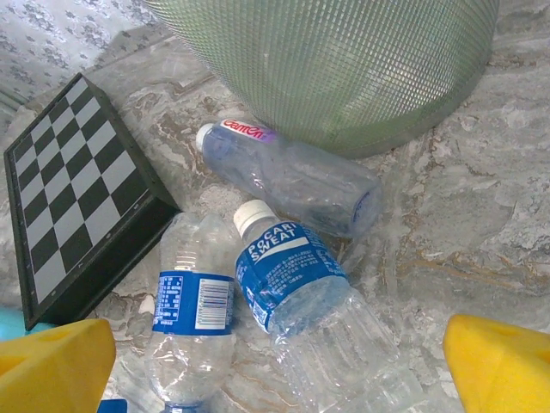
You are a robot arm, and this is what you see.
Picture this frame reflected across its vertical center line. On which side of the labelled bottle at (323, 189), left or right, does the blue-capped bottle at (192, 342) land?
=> right
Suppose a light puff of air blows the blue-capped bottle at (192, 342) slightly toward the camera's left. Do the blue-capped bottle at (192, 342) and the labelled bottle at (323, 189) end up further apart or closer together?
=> further apart
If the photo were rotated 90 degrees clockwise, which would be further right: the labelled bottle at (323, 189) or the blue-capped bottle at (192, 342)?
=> the labelled bottle
